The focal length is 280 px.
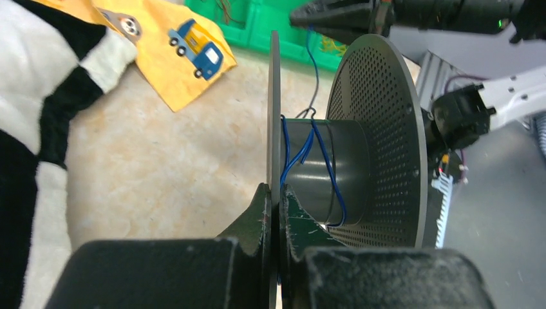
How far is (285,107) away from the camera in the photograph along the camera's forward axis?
518 millimetres

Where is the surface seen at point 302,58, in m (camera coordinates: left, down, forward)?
(-0.049, -0.186, 0.539)

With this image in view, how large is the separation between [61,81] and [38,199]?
14.5cm

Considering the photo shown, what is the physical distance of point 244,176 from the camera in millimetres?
437

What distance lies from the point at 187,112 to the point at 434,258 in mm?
465

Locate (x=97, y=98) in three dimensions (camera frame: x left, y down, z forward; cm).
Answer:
(25.1, -7.9, 38.5)

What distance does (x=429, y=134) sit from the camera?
503 mm

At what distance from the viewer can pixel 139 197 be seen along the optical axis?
1.253 feet

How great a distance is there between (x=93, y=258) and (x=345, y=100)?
201 millimetres

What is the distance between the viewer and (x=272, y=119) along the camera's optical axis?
0.13 m

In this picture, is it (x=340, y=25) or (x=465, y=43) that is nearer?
(x=340, y=25)

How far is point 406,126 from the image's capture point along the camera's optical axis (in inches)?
5.28

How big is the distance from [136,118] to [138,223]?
16.4cm

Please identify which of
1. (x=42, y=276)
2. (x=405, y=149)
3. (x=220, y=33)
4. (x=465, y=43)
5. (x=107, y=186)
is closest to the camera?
(x=405, y=149)

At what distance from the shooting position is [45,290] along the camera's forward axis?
256 mm

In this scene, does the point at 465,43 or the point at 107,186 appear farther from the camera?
the point at 465,43

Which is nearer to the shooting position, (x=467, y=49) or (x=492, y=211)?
(x=492, y=211)

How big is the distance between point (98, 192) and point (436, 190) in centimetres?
56.4

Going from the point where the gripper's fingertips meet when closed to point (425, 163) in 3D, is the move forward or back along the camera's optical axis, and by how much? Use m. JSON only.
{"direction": "back", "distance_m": 0.026}

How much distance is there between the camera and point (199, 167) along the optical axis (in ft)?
1.39

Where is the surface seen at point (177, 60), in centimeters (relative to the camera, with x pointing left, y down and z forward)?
(17.0, -16.0, 47.1)

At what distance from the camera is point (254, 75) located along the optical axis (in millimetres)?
531

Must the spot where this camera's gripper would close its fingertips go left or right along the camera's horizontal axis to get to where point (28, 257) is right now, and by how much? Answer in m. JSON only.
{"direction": "left", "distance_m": 0.224}

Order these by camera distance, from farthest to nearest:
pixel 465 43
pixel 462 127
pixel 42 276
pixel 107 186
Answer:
pixel 465 43, pixel 462 127, pixel 107 186, pixel 42 276

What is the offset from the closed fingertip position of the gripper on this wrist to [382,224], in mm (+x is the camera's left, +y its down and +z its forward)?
(-59, 20, 6)

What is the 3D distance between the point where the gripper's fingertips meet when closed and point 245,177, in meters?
0.29

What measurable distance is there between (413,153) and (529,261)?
0.59m
